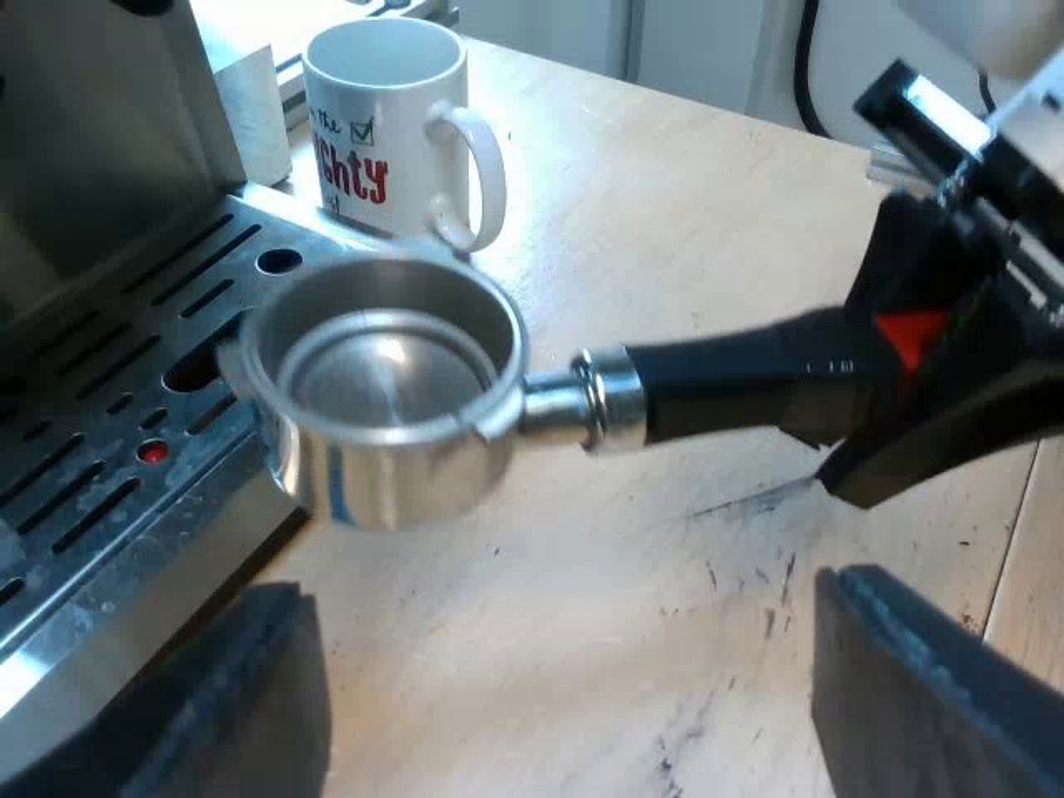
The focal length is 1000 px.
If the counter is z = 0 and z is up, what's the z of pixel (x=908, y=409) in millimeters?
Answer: roughly 137 mm
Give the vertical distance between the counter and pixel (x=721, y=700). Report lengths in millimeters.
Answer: roughly 0 mm
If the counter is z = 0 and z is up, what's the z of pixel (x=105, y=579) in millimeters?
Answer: roughly 55 mm
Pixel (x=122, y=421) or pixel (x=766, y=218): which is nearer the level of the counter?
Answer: pixel (x=766, y=218)
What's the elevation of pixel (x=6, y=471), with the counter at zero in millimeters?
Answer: roughly 57 mm
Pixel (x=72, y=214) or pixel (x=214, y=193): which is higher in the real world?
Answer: pixel (x=72, y=214)
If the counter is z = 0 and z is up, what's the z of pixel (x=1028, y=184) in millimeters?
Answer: roughly 193 mm
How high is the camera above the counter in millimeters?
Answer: roughly 314 mm
